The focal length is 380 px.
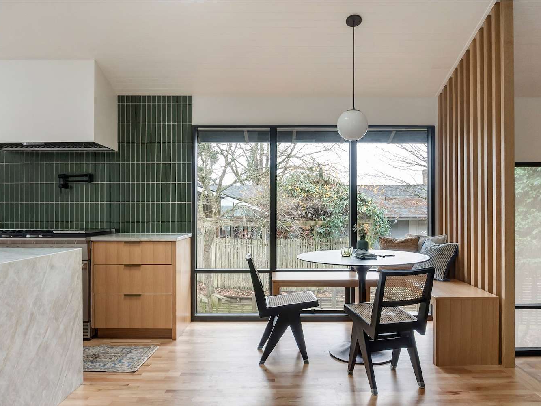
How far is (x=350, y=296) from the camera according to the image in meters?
4.08

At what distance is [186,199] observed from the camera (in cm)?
415

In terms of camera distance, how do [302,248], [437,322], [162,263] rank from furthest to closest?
[302,248] → [162,263] → [437,322]

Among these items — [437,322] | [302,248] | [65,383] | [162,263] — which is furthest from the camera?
[302,248]

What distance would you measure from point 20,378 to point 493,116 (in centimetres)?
345

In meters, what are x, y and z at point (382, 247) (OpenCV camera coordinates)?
(1.17, 0.47, 4.00)

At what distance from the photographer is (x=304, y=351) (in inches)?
115

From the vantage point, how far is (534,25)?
3.03m

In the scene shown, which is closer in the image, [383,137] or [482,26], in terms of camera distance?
[482,26]

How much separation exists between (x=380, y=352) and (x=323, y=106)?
253cm

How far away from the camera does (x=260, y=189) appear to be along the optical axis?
4.20 meters

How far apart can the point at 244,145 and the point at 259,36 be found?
123cm

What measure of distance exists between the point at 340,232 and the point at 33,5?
3.42 m

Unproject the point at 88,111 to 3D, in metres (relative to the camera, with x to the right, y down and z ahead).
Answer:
(-1.70, -0.85, 3.58)

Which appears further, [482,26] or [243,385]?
[482,26]

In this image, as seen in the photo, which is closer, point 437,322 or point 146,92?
point 437,322

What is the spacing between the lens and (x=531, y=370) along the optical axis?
304cm

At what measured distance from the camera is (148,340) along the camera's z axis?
3.52 meters

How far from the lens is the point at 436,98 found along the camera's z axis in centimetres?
415

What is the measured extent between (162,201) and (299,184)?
1495 mm

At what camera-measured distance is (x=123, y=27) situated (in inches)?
127

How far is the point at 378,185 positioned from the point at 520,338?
1990 millimetres

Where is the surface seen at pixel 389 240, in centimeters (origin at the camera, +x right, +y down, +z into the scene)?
(125, 39, 400)
